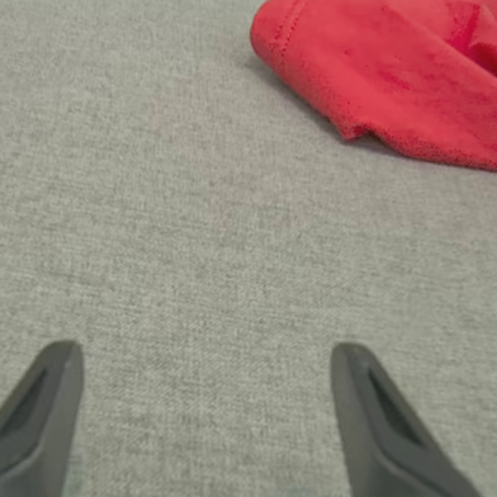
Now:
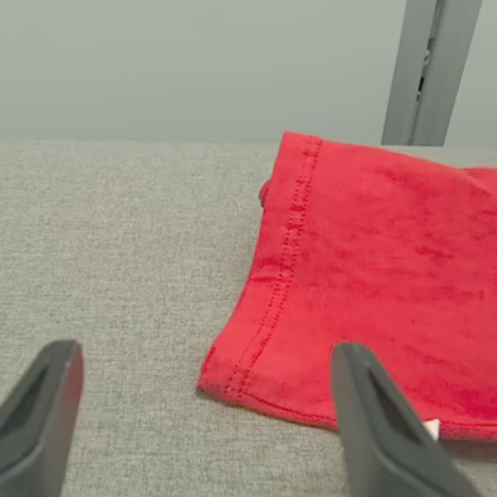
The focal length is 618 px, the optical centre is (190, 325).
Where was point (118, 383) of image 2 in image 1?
out of view
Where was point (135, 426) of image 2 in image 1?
out of view
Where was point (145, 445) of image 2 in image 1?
out of view
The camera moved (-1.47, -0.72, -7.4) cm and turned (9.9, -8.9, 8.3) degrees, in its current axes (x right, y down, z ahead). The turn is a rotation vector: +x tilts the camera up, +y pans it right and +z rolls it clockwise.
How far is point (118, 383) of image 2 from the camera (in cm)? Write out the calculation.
Same point in image 1: out of view, so can't triangulate
Depth ≈ 23.2 cm
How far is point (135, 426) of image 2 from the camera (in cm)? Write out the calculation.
Same point in image 1: out of view, so can't triangulate
Depth ≈ 21.6 cm
